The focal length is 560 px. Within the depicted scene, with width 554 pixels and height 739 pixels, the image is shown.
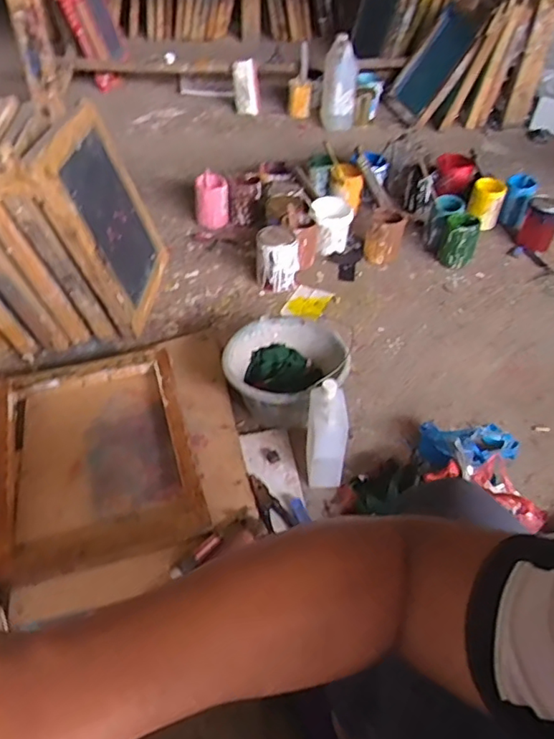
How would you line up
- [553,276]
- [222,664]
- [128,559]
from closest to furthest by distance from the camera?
[222,664] < [128,559] < [553,276]

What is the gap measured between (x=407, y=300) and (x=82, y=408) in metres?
0.841

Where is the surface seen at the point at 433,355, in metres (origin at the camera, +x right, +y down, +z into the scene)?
(0.378, -0.034, 1.329)

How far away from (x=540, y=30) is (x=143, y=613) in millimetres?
2229

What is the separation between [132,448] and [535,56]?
73.34 inches

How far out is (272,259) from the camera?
1.402 m

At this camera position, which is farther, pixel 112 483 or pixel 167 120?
pixel 167 120

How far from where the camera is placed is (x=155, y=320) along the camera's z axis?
1.381 m

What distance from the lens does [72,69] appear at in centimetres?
221.1

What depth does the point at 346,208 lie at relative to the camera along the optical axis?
58.48 inches

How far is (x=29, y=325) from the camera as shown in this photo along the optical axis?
1.233m

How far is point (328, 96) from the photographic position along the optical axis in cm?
202.5

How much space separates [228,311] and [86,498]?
589 millimetres

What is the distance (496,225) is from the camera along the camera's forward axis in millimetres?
1638

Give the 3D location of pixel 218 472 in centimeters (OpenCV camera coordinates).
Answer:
(-11.0, 19.5, 105.7)

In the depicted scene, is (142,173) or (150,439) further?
(142,173)

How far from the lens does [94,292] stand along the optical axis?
1.224m

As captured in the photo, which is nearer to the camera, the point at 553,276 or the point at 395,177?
the point at 553,276

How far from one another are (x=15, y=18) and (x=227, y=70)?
80.3 centimetres

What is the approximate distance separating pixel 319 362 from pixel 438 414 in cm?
28.2

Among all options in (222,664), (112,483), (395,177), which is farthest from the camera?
(395,177)

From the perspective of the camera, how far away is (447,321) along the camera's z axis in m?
1.403

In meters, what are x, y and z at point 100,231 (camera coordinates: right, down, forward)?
(-0.381, -0.298, 1.214)
